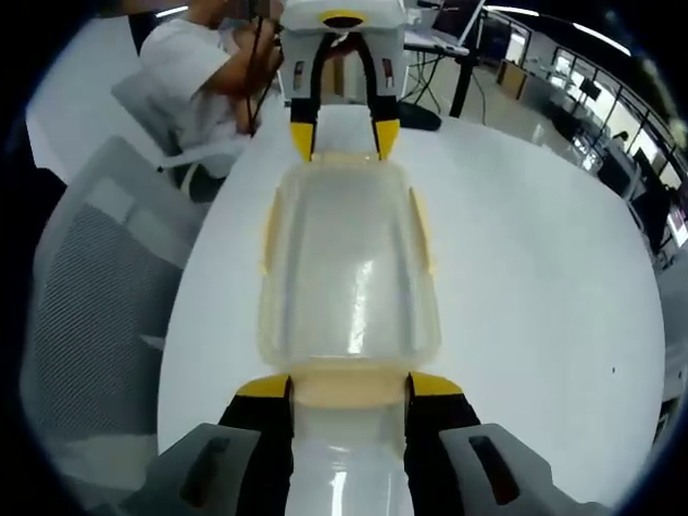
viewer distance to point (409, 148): 30.8 cm
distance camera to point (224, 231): 24.1 cm
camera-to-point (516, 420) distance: 13.1 cm
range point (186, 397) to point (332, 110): 49.2 cm
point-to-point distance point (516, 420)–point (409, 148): 37.3 cm
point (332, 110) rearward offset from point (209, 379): 21.4 cm
